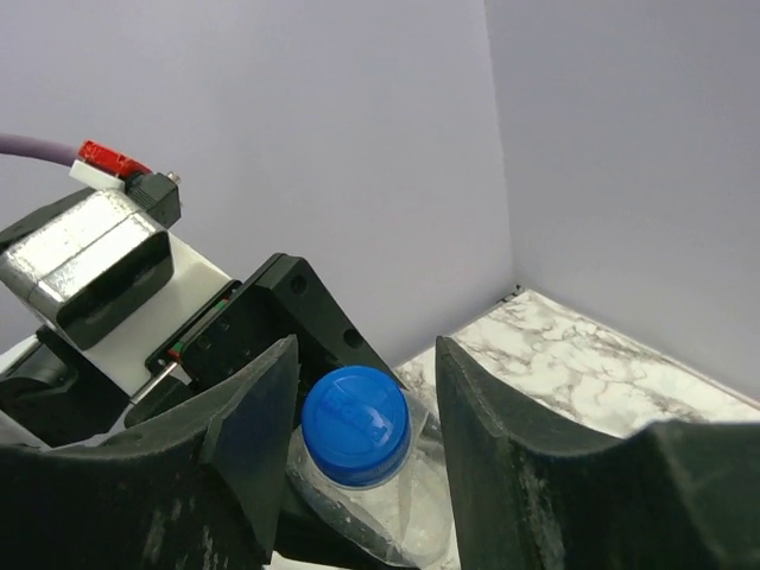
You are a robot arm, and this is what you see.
Quick check: width of the bright blue cap at pixel 354,416? [mm] Just the number. 28
Quick one: depth of the bright blue cap at pixel 354,416? [mm] Just the number. 121
how far apart the bottle at pixel 365,454 and the bright blue cap at pixel 354,416
[mm] Just the number. 10
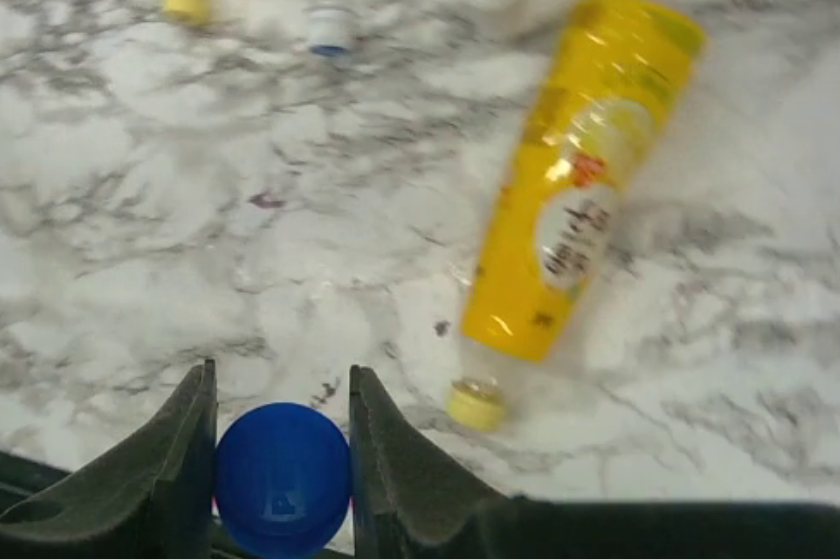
Quick check: width of the yellow-labelled bottle at pixel 627,52? [mm] Just the number. 54
Quick one: depth of the blue cap at pixel 283,456? [mm] Just the number. 132
how far apart the yellow-labelled bottle at pixel 627,52 and the yellow cap at pixel 186,6
[mm] Just the number. 299
